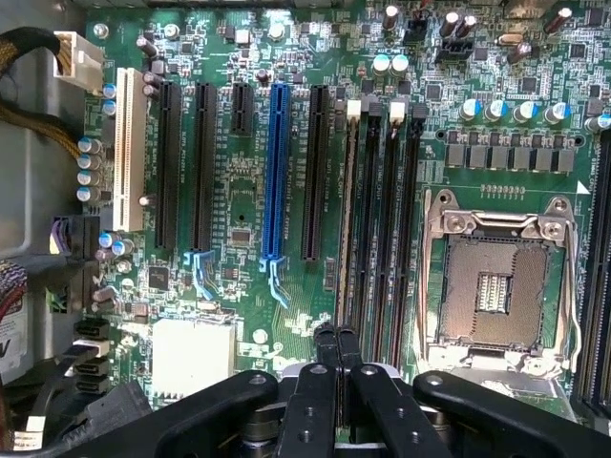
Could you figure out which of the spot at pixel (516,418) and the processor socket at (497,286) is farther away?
The processor socket at (497,286) sits farther back.
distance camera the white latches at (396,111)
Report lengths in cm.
Looks like 18 cm.
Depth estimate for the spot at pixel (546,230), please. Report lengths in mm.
183 mm.
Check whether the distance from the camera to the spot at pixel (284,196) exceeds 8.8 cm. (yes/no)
Yes
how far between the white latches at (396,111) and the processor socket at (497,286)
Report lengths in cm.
About 10 cm apart.
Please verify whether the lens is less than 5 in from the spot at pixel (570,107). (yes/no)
No
